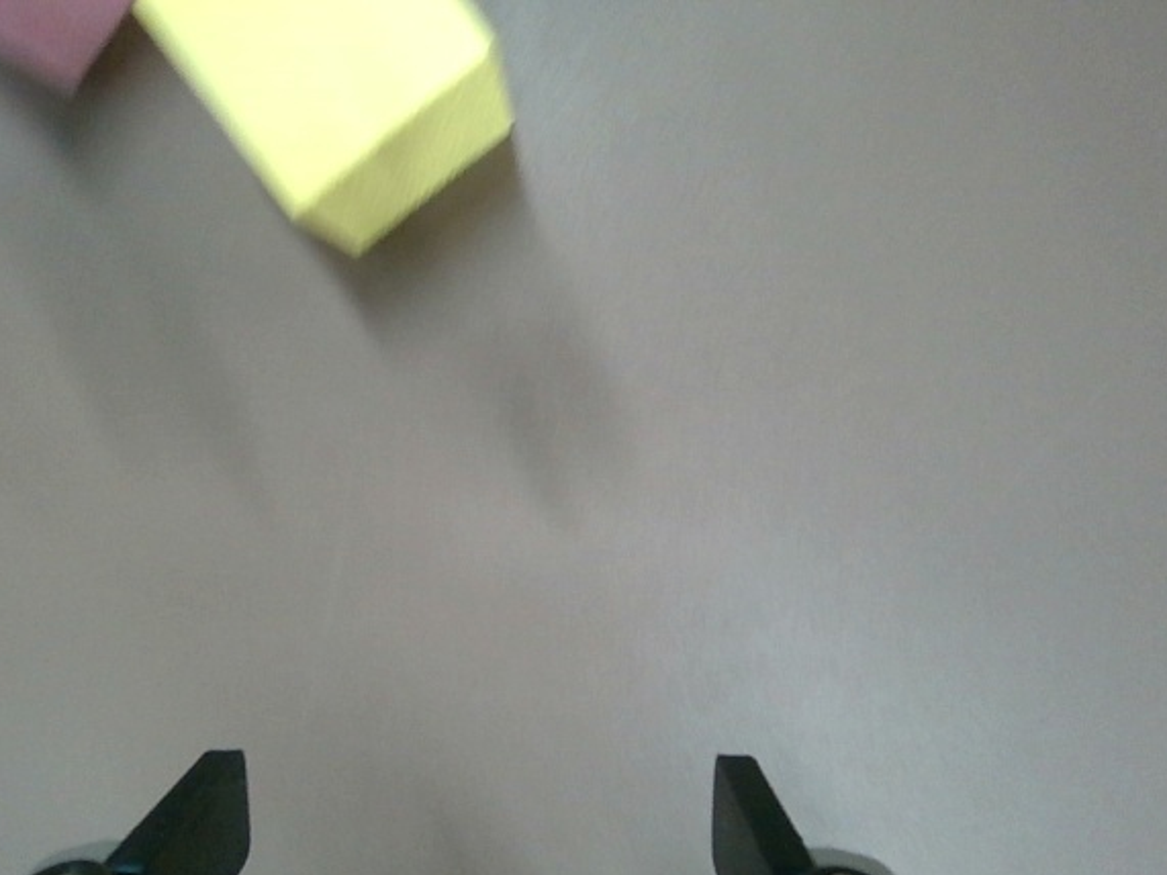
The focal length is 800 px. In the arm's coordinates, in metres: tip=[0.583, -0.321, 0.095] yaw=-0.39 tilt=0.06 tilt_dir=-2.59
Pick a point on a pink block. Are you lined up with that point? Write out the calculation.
Pink block: pixel (54, 39)
Where the gripper would land: (509, 646)
Offset right in the image ≈ -0.127 m
Offset up in the image ≈ 0.187 m
Image right, in the arm's axes = (cos(yaw), sin(yaw)) = (cos(-0.39), sin(-0.39)) = (0.925, -0.380)
Image up, in the arm's axes = (-sin(yaw), cos(yaw)) = (0.380, 0.925)
Move = offset right × image right + offset up × image up = -0.127 × (0.925, -0.380) + 0.187 × (0.380, 0.925) = (-0.046, 0.221) m
Goal = tip + move = (0.583, -0.321) + (-0.046, 0.221) = (0.537, -0.100) m
Distance to move = √((-0.046)² + 0.221²) = 0.226 m
Lined up (within 0.02 m)? 0.226 ≥ 0.02, so no
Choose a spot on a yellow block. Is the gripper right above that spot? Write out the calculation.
Yellow block: pixel (356, 103)
Where the gripper would land: (509, 646)
Offset right in the image ≈ -0.029 m
Offset up in the image ≈ 0.151 m
Image right, in the arm's axes = (cos(yaw), sin(yaw)) = (cos(-0.39), sin(-0.39)) = (0.925, -0.380)
Image up, in the arm's axes = (-sin(yaw), cos(yaw)) = (0.380, 0.925)
Move = offset right × image right + offset up × image up = -0.029 × (0.925, -0.380) + 0.151 × (0.380, 0.925) = (0.031, 0.151) m
Goal = tip + move = (0.583, -0.321) + (0.031, 0.151) = (0.614, -0.170) m
Distance to move = √(0.031² + 0.151²) = 0.154 m
Lined up (within 0.02 m)? 0.154 ≥ 0.02, so no
